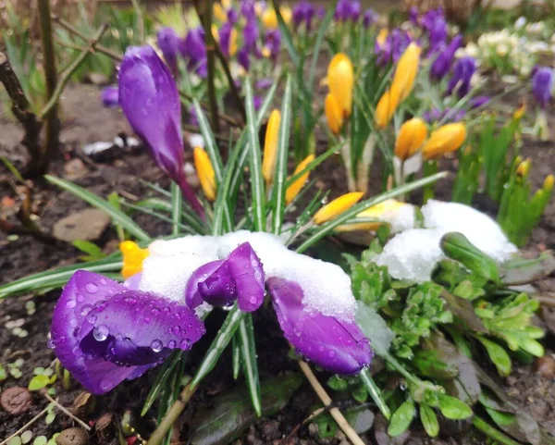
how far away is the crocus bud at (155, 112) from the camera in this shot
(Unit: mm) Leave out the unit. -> 245
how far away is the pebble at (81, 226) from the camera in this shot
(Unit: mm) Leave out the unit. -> 335
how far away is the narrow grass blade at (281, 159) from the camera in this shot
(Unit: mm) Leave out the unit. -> 273
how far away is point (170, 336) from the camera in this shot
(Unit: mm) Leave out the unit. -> 199
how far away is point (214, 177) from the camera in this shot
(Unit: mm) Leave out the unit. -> 278
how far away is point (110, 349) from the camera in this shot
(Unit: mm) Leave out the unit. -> 195
